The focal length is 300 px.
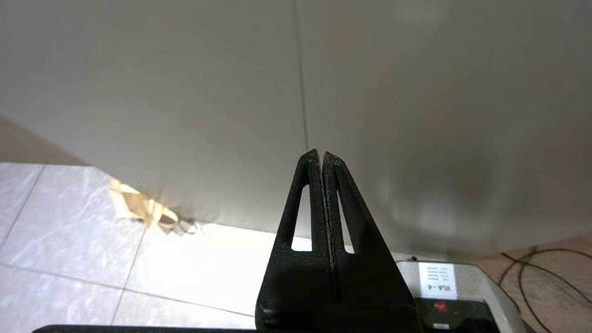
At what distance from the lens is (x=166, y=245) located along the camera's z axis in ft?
3.33

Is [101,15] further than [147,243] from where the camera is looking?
No

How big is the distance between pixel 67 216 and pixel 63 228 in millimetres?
45

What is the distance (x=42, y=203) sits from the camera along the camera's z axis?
1105 mm

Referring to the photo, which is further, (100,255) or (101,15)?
(100,255)

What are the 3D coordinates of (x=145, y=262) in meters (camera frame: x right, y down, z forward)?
(-0.506, 0.308, 1.002)

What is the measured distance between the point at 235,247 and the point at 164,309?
0.942ft

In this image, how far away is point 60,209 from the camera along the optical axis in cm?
108.9

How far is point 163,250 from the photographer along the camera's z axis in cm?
101.0

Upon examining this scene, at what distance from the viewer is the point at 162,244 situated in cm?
101.6

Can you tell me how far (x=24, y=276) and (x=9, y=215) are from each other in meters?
0.25

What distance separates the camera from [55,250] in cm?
104.7

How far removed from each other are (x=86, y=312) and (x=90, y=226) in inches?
11.12

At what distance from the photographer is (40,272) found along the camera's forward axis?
3.386 ft

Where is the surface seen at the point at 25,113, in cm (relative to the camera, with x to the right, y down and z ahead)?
(-41.2, -8.7, 45.2)

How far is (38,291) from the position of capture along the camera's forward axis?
3.309 ft

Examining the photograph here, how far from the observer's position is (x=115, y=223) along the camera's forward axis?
1050 millimetres

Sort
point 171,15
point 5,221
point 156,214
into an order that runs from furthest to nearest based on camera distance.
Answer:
point 5,221 > point 156,214 > point 171,15

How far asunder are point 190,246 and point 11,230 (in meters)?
0.70

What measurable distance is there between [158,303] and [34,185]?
69.3 cm

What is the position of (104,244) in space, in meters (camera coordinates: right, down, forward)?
(-0.666, 0.256, 1.033)

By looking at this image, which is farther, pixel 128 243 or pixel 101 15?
pixel 128 243

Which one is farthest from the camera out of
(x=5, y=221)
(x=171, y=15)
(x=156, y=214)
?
(x=5, y=221)
